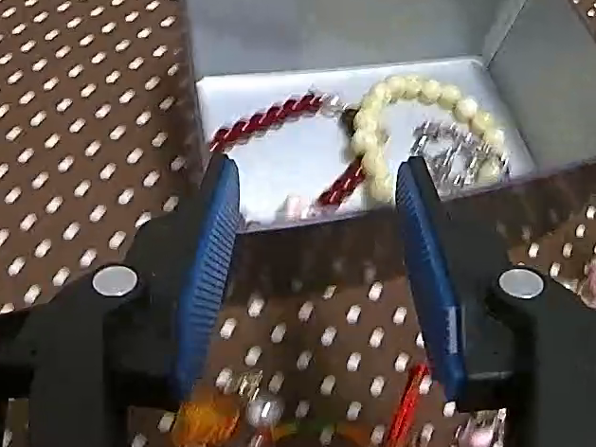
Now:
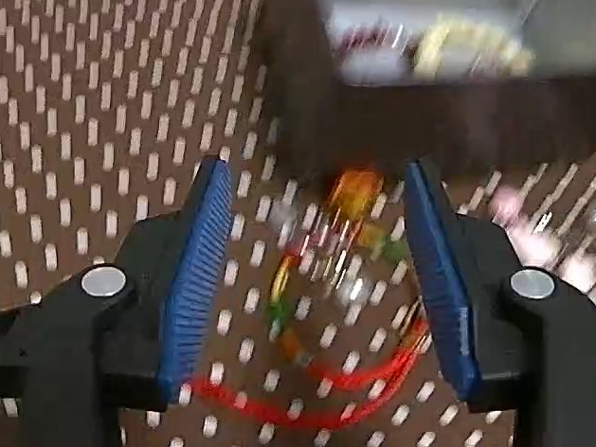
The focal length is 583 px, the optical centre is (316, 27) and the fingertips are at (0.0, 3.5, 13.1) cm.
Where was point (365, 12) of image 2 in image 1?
[296, 81]
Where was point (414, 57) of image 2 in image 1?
[354, 126]
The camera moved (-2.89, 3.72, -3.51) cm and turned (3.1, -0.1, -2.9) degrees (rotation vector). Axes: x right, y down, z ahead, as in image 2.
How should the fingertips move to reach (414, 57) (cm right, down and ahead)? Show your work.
Match in image 1: (354, 126)
Lens distortion: small
Without the rotation = (354, 126) rotated by (-3.1, 0.1, 2.9) degrees = (350, 161)
Shift in y = 161 - 57 = 104 px
Pixels from centre = 161 - 27 = 134 px
Depth = (focal length · move down - pixels from centre · move ahead) / shift = (583 · 3.72 - 134 · (-3.51)) / 104 = (2168.76 - (-470.34)) / 104 = 2639.1 / 104 = 25.4 cm
Right of the camera = (x - centre x) · depth / focal length = (414 - 316) · 25.4 / 583 = 4.3 cm
Down from the camera = (y - centre y) · depth / focal length = (57 - 27) · 25.4 / 583 = 1.3 cm
Offset = (right, down, depth) - fingertips = (4.3, 1.3, 25.4) - (0.0, 3.5, 13.1) = (4.3, -2.2, 12.3) cm
Between the fingers? no
